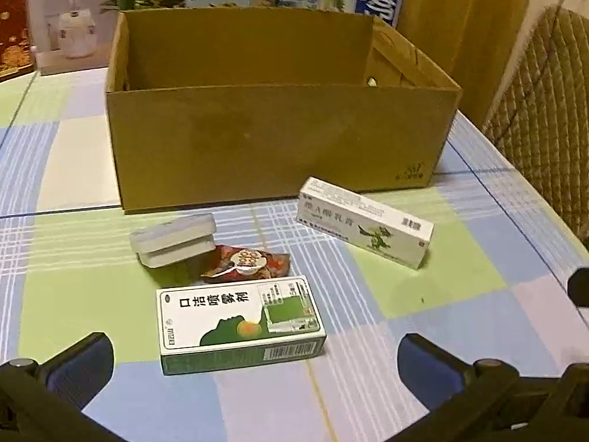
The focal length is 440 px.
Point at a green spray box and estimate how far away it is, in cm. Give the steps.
Pixel: (253, 323)
Opposite edges: (159, 332), (319, 316)
Size in the image = sqrt((319 - 159)**2 + (332 - 316)**2) = 161 px
Physical size ~ 11.1 cm
Distance from the camera = focal length * physical size / size in the image = 440 * 11.1 / 161 = 30.3 cm
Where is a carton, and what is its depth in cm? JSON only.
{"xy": [227, 104], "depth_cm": 33.7}
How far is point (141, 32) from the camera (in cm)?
46.4
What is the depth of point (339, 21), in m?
0.507
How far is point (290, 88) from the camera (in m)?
0.337
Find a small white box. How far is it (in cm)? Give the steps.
Pixel: (385, 231)
Opposite edges: (299, 197), (427, 247)
Size in the image = sqrt((427 - 299)**2 + (247 - 197)**2) = 137 px
Physical size ~ 12.3 cm
Distance from the camera = focal length * physical size / size in the image = 440 * 12.3 / 137 = 39.5 cm
